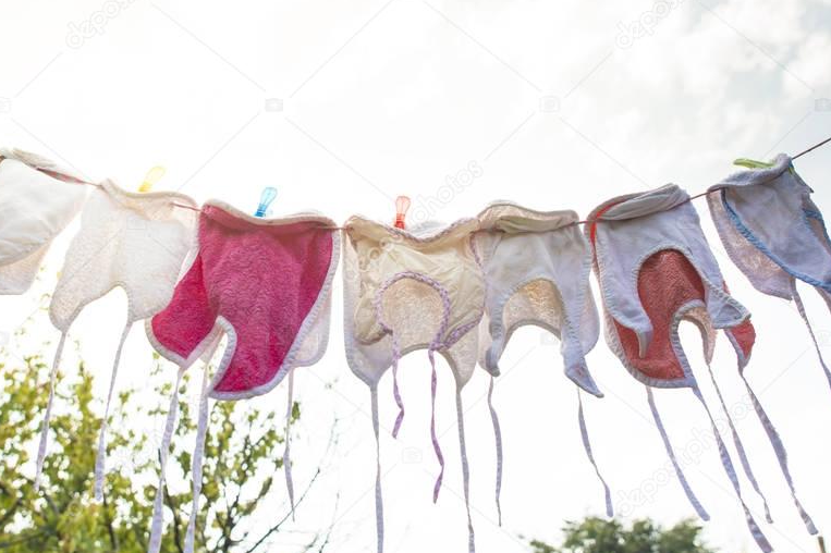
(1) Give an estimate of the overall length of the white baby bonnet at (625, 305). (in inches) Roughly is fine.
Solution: 16 inches
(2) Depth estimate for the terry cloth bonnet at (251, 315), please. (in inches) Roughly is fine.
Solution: 32 inches
